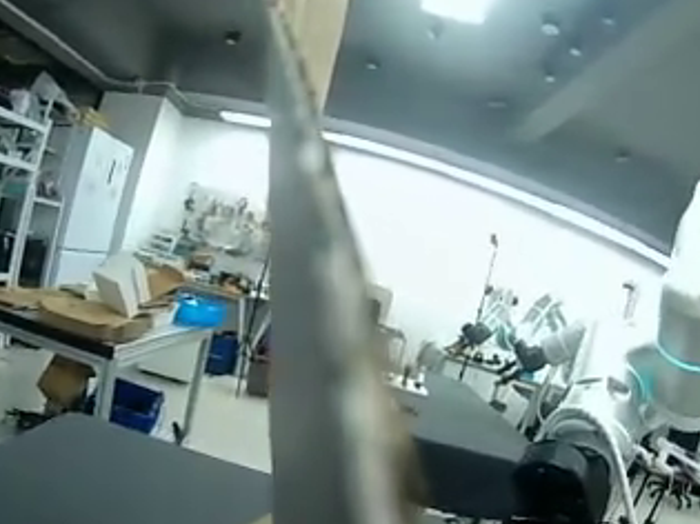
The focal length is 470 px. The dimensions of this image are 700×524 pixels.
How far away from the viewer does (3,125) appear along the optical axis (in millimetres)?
2513

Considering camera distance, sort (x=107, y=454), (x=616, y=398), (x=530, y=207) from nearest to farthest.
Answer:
(x=616, y=398) → (x=107, y=454) → (x=530, y=207)

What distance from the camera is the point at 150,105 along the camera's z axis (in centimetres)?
427.3

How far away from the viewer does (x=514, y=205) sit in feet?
16.533

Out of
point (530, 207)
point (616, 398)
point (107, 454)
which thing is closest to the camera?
point (616, 398)

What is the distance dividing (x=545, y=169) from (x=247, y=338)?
11.809ft

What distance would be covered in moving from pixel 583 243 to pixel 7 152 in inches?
221.08

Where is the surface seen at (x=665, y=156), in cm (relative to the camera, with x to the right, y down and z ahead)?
(327.7, -125.4, 399.7)

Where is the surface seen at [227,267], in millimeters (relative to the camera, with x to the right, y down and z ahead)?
(-1252, 41, 4729)

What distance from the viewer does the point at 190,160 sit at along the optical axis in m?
4.884

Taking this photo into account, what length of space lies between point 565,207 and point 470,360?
7.505ft

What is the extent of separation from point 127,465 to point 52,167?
11.654 ft

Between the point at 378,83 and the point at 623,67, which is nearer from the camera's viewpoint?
the point at 623,67

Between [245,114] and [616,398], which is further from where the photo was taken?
[245,114]

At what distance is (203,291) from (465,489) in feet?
11.227

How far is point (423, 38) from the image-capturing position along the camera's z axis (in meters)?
3.618

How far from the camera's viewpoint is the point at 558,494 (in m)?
0.333

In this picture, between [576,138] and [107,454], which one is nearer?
[107,454]

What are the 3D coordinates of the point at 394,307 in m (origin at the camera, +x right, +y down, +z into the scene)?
(0.457, 0.459, 4.774)

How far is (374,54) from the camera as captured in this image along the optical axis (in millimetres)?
4138

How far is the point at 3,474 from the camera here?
1.375 feet

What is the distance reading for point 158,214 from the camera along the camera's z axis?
4.779 meters

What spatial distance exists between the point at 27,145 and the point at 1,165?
25.8 centimetres
